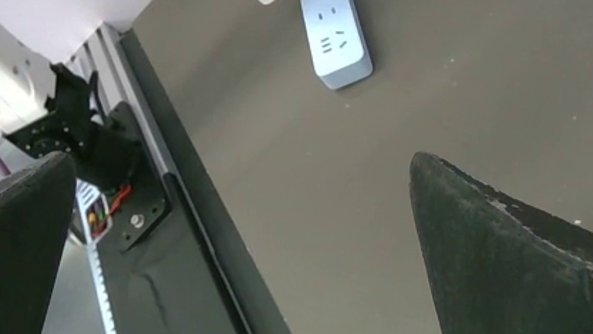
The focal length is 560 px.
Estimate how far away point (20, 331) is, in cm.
11.3
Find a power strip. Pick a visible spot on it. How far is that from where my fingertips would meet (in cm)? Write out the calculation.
Where the fingertips would meet: pixel (241, 164), depth: about 14.9 cm
Power strip: pixel (343, 63), depth: about 45.4 cm
Ahead = object depth - fingertip depth = 45.4 - 14.9 = 30.5 cm
Right of the fingertips: about 7.5 cm
Down from the fingertips: about -4.1 cm
Total distance = sqrt(ahead^2 + right^2 + down^2) = sqrt(30.5^2 + 7.5^2 + (-4.1)^2) = 31.7 cm
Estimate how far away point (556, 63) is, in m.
0.368
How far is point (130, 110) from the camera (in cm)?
67.1
